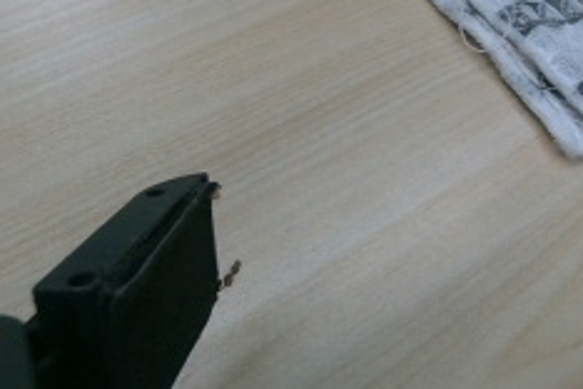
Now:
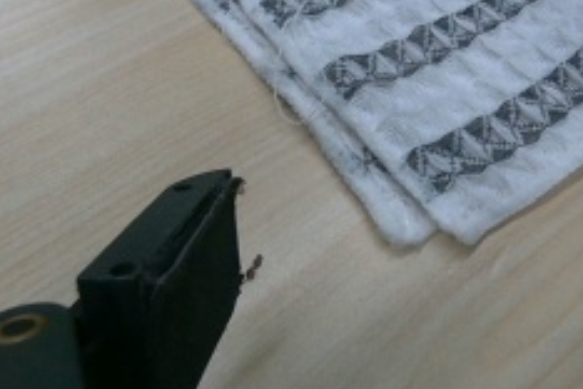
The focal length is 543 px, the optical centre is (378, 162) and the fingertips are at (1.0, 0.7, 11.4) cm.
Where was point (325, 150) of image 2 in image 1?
[504, 75]
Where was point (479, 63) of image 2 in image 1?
out of view
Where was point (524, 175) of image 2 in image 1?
out of view
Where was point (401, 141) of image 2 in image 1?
[572, 73]
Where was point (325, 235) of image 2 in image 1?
[509, 142]
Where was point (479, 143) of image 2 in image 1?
out of view
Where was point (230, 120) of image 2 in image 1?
[419, 46]
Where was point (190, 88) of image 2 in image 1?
[385, 17]
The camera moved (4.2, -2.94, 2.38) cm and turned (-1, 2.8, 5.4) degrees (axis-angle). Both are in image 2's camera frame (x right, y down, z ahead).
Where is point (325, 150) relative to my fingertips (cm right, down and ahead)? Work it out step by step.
Match in image 1: (504, 75)
Lens distortion: small
Corrected for the turn = (504, 75) rotated by (1, -2.8, -5.4) degrees = (468, 56)
Parallax in x = 468 − 325 = 143 px
Pixels from centre = 468 − 378 = 90 px
Depth = (focal length × move right − pixels from centre × move ahead) ÷ parallax = (543 × 4.2 − 90 × 2.38) ÷ 143 = (2280.6 − 214.2) ÷ 143 = 2066.4 ÷ 143 = 14.5 cm
Right of the camera = (x − centre x) × depth ÷ focal length = (325 − 378) × 14.5 ÷ 543 = -1.4 cm
Down from the camera = (y − centre y) × depth ÷ focal length = (150 − 162) × 14.5 ÷ 543 = -0.3 cm
From the fingertips = (right, down, depth) − fingertips = (-1.4, -0.3, 14.5) − (1.0, 0.7, 11.4) = (-2.4, -1.0, 3.1) cm
If I closed now, would that point be between the fingertips? no
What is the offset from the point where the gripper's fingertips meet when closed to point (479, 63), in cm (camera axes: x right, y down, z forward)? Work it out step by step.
Match in image 1: out of view, so can't triangulate
Estimated depth ≈ 16.2 cm
Right of the camera = (x − centre x) × depth ÷ focal length = (479 − 378) × 16.2 ÷ 543 = 3.0 cm
Down from the camera = (y − centre y) × depth ÷ focal length = (63 − 162) × 16.2 ÷ 543 = -3.0 cm
From the fingertips = (right, down, depth) − fingertips = (3.0, -3.0, 16.2) − (1.0, 0.7, 11.4) = (2.0, -3.7, 4.8) cm
If I closed now, would that point be between the fingertips? no
